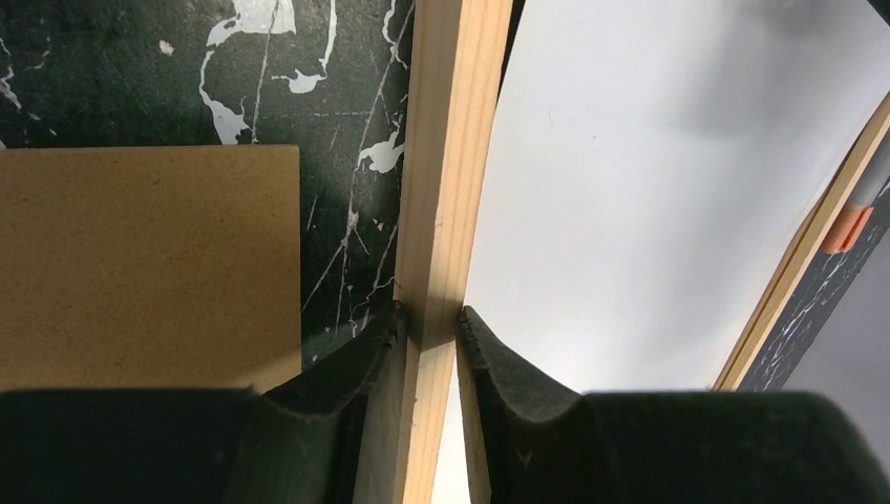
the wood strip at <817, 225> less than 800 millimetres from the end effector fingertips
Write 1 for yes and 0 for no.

1

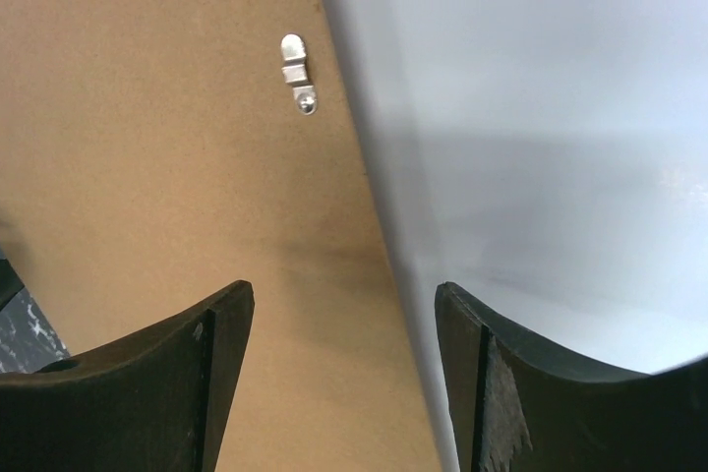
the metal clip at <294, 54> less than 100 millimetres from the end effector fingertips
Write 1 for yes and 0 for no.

1

